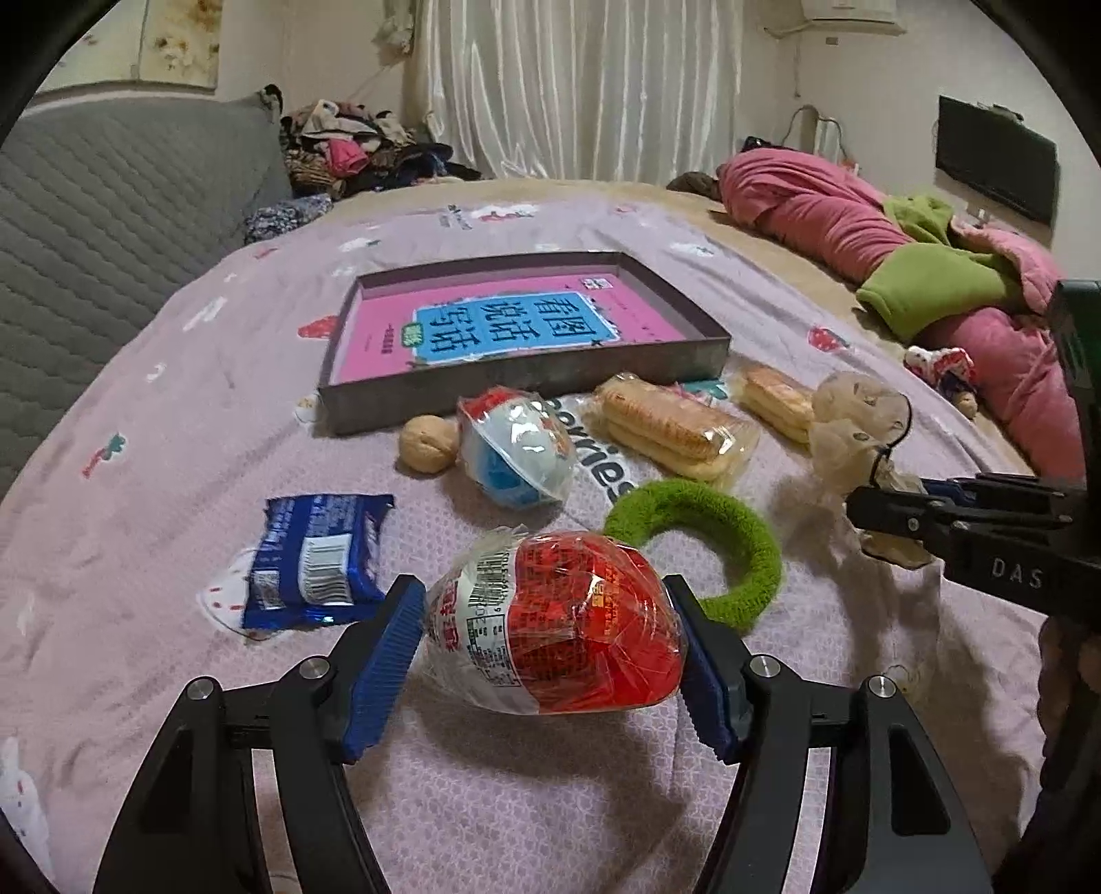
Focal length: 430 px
| the blue-and-white wrapped egg located at x=517, y=448 real width | 51 mm |
| camera-to-blue-and-white wrapped egg located at x=517, y=448 distance | 186 mm |
| farther of the blue snack packet and the lilac bedspread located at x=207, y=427 | The lilac bedspread |
| the red plastic-wrapped egg located at x=558, y=623 range from camera | 90 mm |
| further back: the pink book or the small round bun | The pink book |
